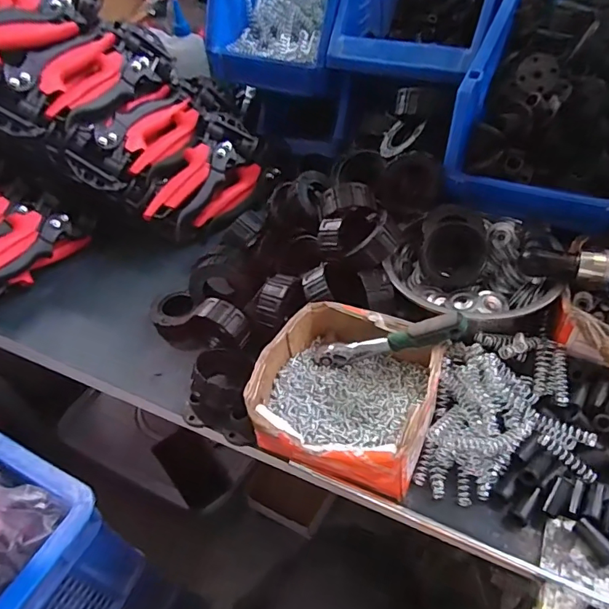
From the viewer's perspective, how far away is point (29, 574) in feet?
1.493

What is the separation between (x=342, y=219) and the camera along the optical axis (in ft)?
1.703

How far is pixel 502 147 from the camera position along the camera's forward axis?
50.6 cm

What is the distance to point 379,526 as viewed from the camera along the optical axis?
0.760 metres

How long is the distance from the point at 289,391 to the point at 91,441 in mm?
624

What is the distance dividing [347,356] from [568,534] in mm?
240

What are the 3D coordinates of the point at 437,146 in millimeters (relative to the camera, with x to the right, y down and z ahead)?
(147, -171, 526)

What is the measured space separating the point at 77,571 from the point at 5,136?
545 millimetres

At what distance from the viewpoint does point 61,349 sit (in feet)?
1.903

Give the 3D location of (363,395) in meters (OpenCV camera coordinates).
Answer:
(0.057, 0.090, 0.442)

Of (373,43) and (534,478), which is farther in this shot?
(373,43)

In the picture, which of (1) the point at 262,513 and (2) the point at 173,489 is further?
(1) the point at 262,513

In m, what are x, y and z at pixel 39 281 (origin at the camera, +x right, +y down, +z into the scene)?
(-0.365, -0.027, 0.669)

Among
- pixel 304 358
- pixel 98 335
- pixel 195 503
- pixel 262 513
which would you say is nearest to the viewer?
pixel 304 358

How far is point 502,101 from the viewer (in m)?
0.534

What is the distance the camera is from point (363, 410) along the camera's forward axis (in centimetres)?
43.1

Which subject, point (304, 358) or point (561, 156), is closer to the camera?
point (304, 358)

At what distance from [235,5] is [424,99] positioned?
37.5cm

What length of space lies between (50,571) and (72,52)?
63.0 cm

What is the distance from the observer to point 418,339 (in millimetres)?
410

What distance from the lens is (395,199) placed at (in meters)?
0.541

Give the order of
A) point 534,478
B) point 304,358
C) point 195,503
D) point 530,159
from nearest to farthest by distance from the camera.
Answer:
point 534,478, point 304,358, point 530,159, point 195,503

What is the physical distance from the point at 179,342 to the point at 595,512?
0.445 m
